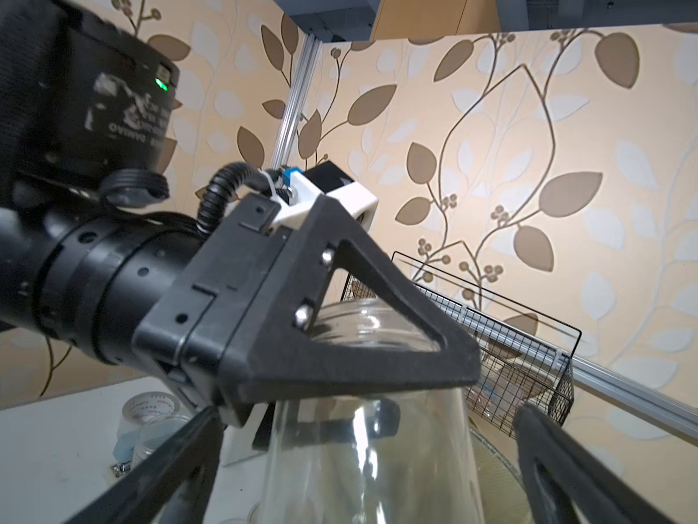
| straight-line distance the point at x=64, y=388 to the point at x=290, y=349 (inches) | 37.3 |
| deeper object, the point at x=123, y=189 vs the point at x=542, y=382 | point at x=542, y=382 |
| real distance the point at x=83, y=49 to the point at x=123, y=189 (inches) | 1.9 |
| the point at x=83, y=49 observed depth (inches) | 4.5 |
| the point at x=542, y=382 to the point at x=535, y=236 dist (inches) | 9.4 |
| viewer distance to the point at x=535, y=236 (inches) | 20.3 |
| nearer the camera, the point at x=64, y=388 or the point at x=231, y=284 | point at x=231, y=284 |
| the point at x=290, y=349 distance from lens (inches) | 3.3 |
